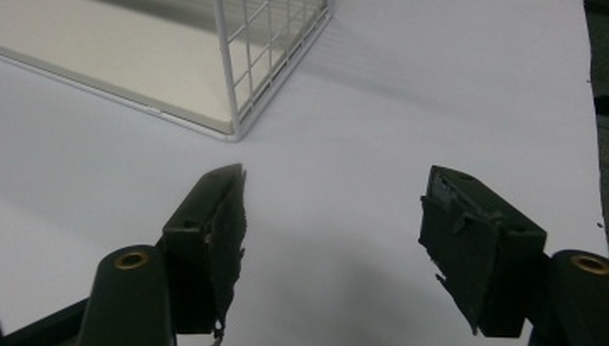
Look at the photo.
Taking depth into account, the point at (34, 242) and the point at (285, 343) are 13.5 cm apart.
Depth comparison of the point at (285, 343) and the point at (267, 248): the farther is the point at (267, 248).
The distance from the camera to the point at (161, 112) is 22.8 cm.
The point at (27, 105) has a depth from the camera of 23.5 cm.
